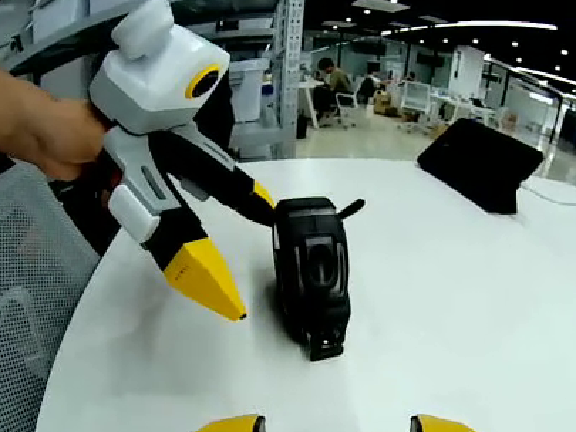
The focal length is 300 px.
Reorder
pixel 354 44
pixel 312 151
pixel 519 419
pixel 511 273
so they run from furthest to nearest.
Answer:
pixel 354 44
pixel 312 151
pixel 511 273
pixel 519 419

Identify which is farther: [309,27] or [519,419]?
[309,27]

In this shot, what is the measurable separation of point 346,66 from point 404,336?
614.3cm

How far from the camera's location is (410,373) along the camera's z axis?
172mm

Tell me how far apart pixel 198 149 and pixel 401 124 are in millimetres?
4786

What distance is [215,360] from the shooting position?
0.624ft

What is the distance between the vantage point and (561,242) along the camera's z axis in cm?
32.4

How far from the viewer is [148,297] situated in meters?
0.249

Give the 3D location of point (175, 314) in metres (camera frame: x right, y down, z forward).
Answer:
(-0.096, 0.078, 0.230)

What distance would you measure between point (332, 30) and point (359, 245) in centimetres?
642.6

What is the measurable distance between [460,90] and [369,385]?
6.058m

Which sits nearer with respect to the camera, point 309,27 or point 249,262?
point 249,262

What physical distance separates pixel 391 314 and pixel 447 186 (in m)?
0.342

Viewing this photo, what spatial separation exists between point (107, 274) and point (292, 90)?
834mm

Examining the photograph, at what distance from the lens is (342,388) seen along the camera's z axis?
16.7 cm

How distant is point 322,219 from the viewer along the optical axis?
0.640 ft

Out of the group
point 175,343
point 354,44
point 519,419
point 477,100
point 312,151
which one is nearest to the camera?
point 519,419

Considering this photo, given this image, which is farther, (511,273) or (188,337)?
(511,273)

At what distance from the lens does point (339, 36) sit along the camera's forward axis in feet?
17.669

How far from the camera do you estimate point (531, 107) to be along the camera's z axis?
4045mm

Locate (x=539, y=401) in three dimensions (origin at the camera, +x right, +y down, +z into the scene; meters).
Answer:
(0.179, 0.128, 0.128)

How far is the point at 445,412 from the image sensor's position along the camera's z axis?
5.52 inches

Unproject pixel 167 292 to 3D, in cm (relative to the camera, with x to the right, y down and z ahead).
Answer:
(-11.3, 6.5, 25.6)
